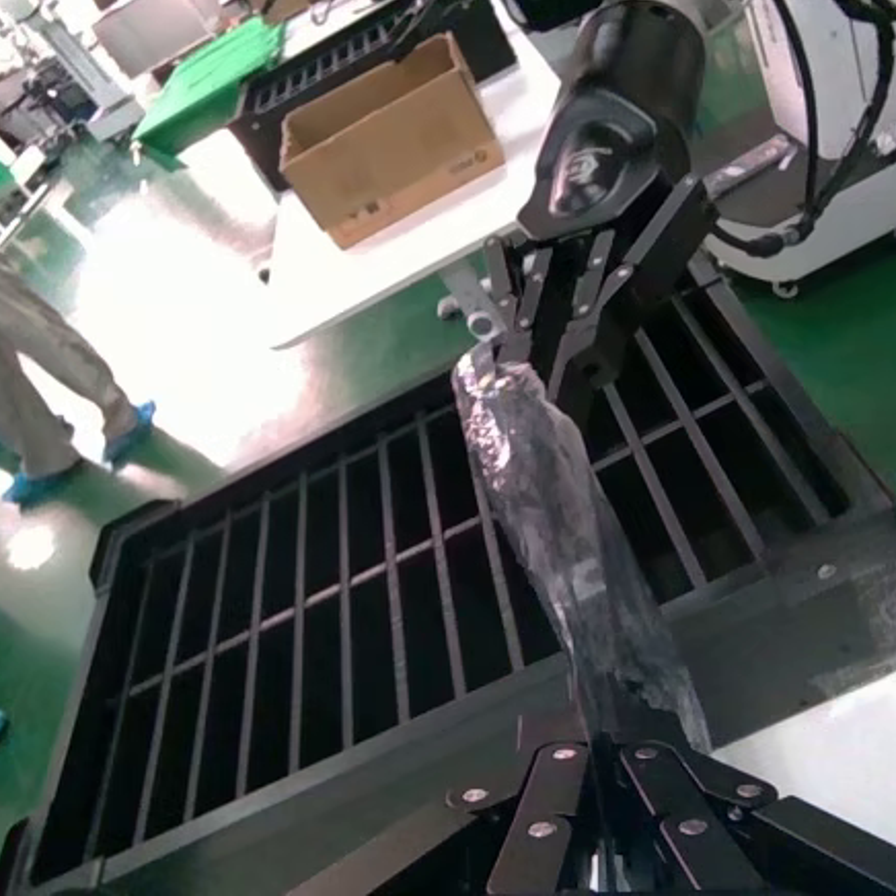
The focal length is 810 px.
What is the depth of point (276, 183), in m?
1.613
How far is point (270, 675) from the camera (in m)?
0.567
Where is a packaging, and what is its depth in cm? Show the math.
Location: (387, 144)
Opposite edges: (296, 191), (474, 98)
Size in the image = √((474 − 296)² + (191 − 98)²) = 201 px
Physical size ≈ 30.1 cm
Distance from the camera = focal length × physical size / size in the image = 810 × 30.1 / 201 = 121.3 cm
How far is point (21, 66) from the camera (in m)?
6.244
